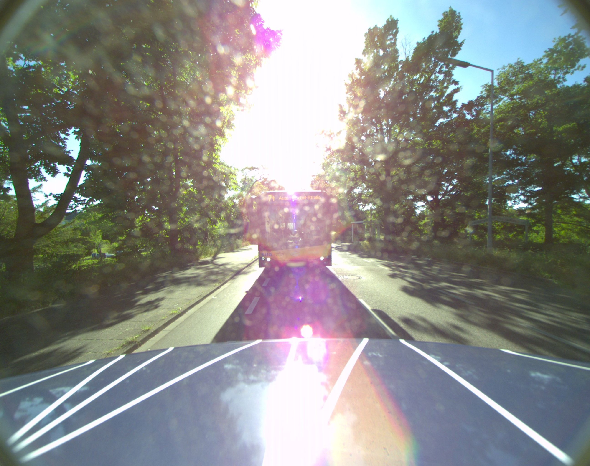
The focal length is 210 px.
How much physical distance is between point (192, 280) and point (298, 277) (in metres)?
3.60

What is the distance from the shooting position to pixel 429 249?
1207cm

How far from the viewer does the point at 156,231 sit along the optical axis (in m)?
11.9

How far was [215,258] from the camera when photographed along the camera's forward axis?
39.2 feet

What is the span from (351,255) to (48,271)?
43.6ft

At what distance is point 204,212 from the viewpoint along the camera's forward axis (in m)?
13.3

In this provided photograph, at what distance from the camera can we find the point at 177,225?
529 inches

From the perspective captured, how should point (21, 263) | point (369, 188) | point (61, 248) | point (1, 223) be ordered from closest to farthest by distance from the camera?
point (21, 263), point (1, 223), point (61, 248), point (369, 188)

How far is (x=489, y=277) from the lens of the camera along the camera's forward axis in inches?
281

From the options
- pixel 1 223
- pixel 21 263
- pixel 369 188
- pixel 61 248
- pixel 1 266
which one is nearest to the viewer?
pixel 1 266

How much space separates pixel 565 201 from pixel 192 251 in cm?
2456

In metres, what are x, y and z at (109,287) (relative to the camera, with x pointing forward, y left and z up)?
(5.70, 5.15, -1.45)

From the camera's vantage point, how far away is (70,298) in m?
4.75

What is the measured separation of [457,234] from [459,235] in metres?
0.35

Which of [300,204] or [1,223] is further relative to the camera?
[1,223]

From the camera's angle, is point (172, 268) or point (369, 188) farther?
point (369, 188)

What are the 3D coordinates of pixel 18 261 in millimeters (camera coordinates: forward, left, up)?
(5401, 7237, -683)

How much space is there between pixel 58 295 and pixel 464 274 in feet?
39.7

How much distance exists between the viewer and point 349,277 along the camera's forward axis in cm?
745

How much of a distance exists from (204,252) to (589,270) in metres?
14.9

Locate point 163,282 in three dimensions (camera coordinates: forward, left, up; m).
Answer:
(6.54, 4.20, -1.50)

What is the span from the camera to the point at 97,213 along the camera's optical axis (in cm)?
867
